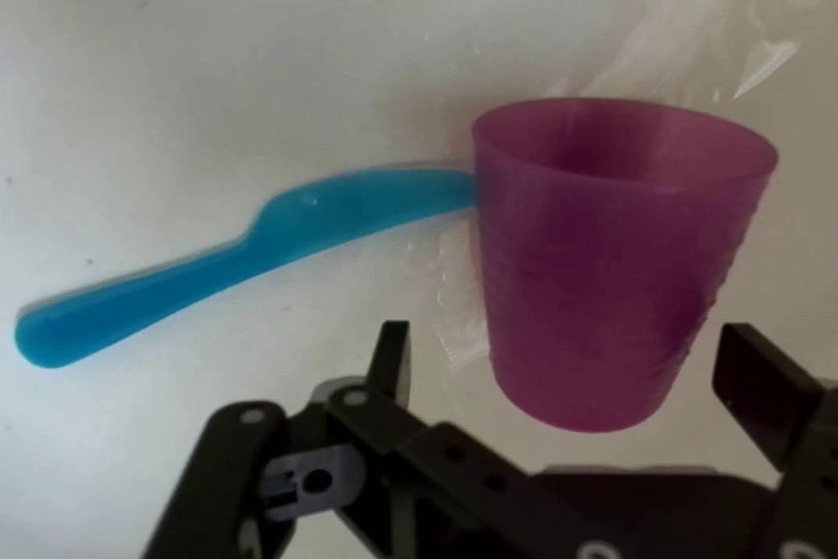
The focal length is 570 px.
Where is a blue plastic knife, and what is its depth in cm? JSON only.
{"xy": [247, 256], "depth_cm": 19.7}
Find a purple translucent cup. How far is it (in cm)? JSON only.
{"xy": [596, 280], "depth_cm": 13.7}
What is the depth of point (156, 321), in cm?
20.8
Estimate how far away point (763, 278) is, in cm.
21.1
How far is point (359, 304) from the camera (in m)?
0.210
